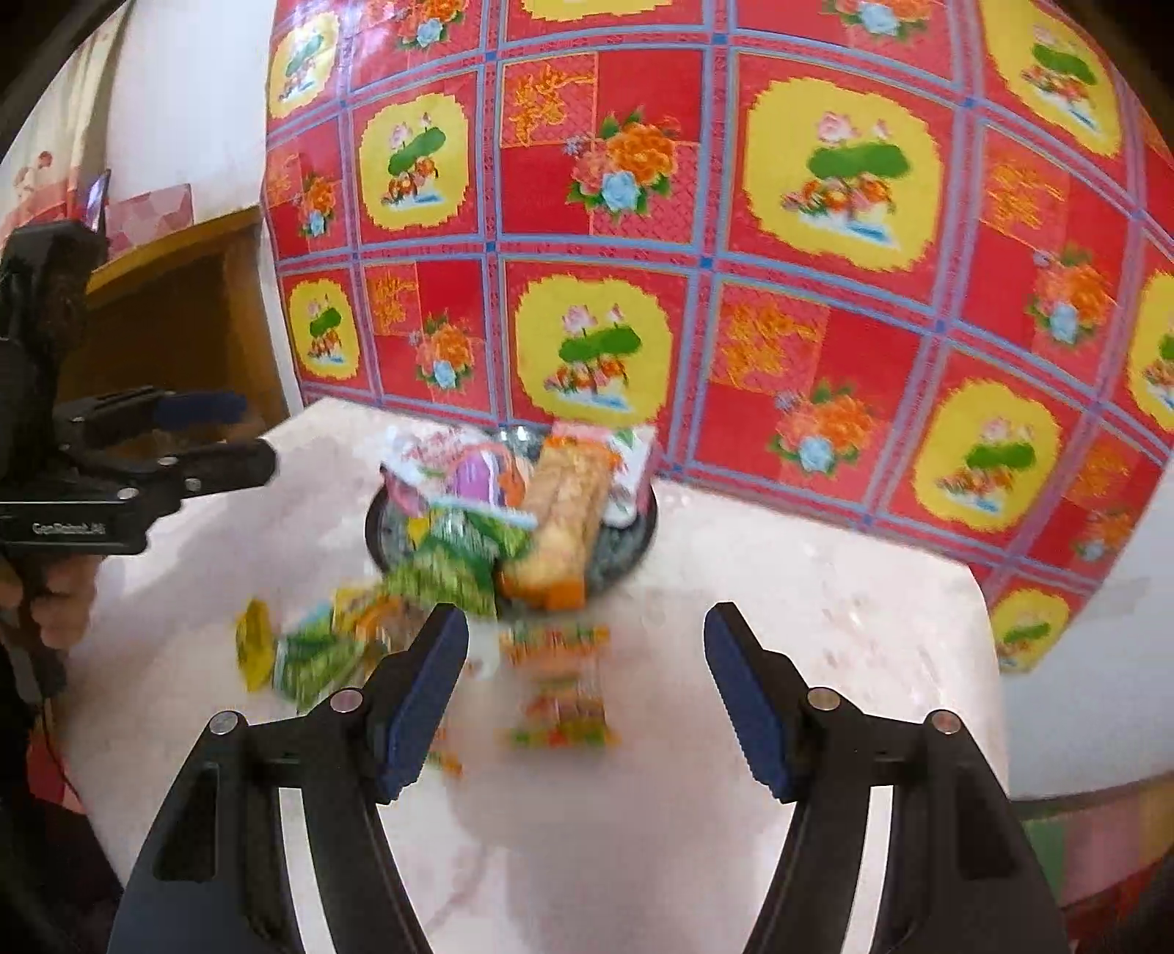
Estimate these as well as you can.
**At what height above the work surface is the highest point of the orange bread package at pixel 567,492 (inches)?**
2.0 in

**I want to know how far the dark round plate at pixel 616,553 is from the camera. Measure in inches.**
9.7 in

